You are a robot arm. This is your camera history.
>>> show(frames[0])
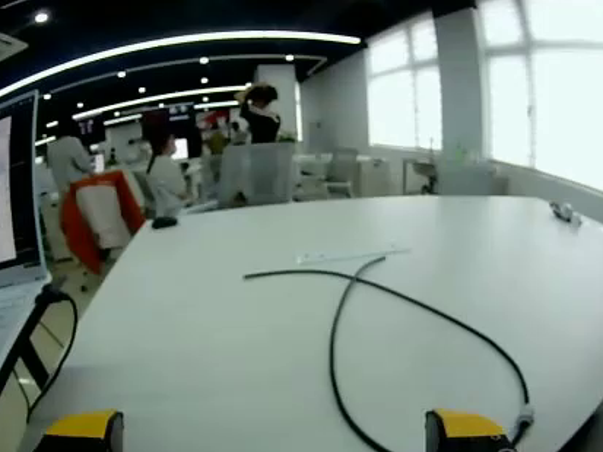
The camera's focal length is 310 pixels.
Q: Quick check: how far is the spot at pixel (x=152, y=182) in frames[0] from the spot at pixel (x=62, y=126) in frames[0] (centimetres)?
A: 149 cm
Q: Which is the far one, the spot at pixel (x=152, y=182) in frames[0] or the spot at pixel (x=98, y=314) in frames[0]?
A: The spot at pixel (x=152, y=182) in frames[0]
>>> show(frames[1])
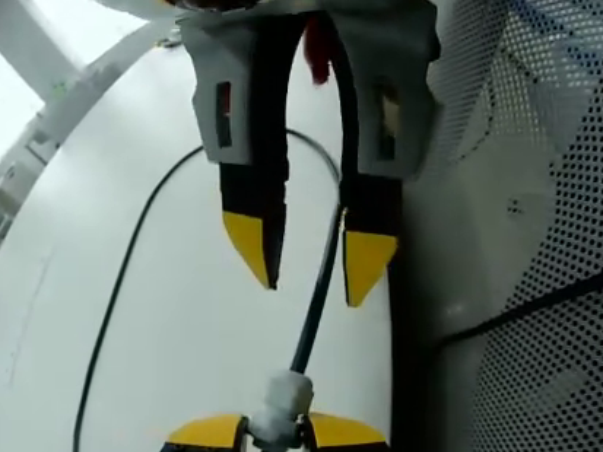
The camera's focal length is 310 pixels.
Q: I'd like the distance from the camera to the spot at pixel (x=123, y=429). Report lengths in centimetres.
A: 20 cm
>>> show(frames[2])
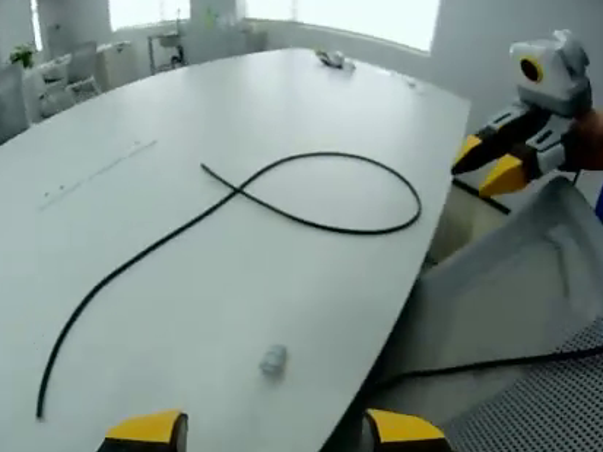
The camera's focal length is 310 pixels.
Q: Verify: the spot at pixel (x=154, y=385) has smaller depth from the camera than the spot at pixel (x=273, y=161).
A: Yes
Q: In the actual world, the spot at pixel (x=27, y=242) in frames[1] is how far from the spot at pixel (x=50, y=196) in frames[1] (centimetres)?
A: 16 cm
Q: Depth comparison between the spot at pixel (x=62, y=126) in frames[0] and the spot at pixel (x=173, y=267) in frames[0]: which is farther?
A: The spot at pixel (x=62, y=126) in frames[0]
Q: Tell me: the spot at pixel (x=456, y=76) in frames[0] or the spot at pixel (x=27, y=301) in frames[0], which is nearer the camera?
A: The spot at pixel (x=27, y=301) in frames[0]
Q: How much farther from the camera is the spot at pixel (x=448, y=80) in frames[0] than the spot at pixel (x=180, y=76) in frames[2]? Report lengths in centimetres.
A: 153 cm
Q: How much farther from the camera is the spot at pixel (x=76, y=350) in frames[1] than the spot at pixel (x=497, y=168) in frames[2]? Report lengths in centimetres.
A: 4 cm
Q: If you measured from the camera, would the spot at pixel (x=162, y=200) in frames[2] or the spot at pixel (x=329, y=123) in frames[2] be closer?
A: The spot at pixel (x=162, y=200) in frames[2]
